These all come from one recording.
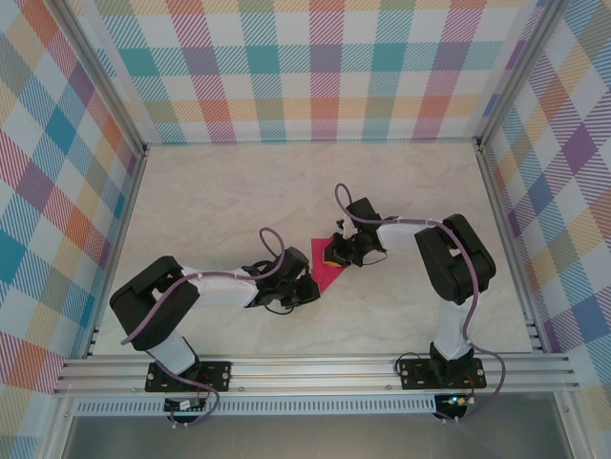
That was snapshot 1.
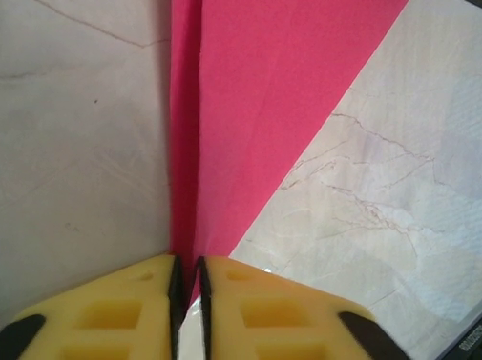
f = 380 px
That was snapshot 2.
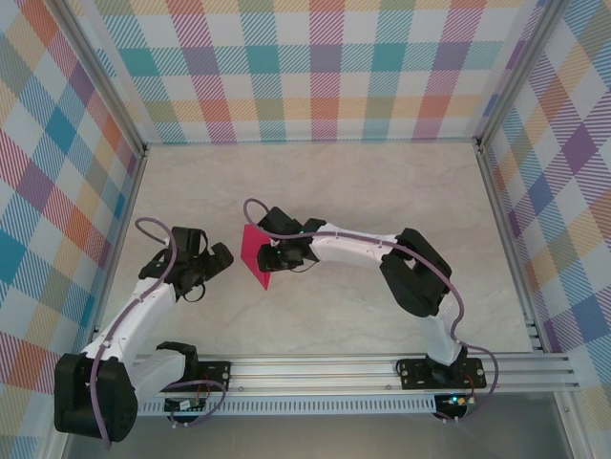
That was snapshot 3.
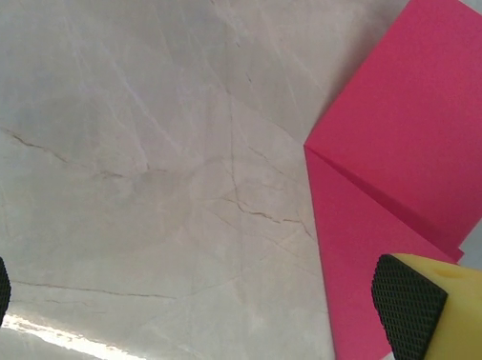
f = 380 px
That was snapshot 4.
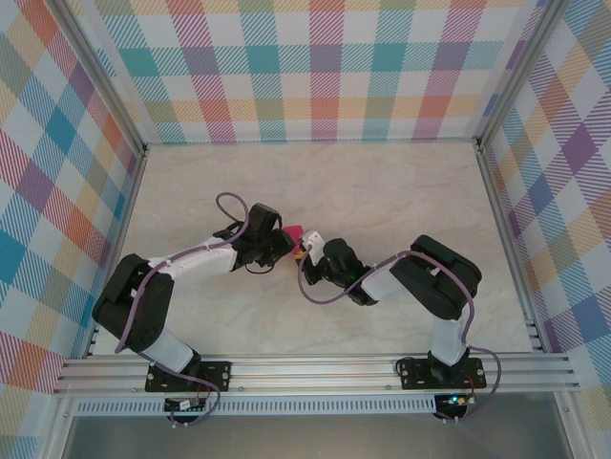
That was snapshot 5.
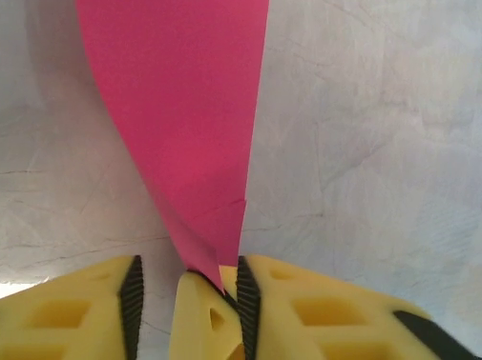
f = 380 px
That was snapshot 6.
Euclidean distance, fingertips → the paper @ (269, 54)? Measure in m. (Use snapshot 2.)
0.058 m
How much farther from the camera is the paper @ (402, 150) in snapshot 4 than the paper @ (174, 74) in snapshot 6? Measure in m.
0.063 m
